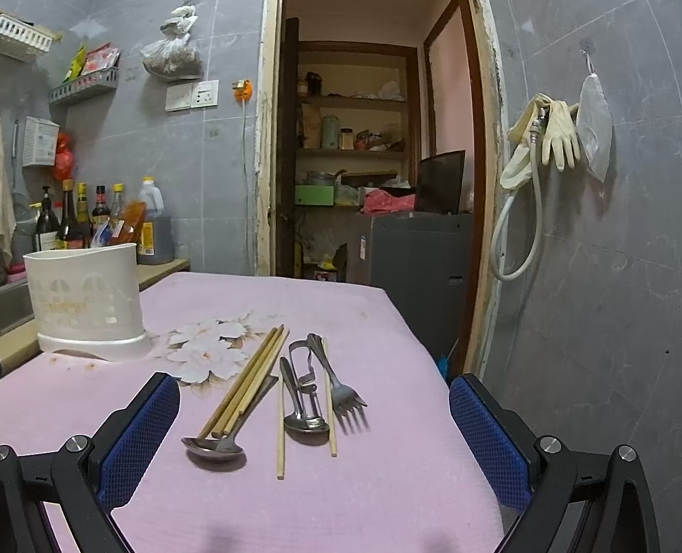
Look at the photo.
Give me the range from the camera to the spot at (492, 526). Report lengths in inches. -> 5.2 inches
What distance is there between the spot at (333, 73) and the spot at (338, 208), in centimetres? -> 101.6 centimetres
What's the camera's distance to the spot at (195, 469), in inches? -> 6.8 inches
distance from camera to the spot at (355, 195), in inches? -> 82.3 inches
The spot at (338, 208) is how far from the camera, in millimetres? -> 2147 millimetres
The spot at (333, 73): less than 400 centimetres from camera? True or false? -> true
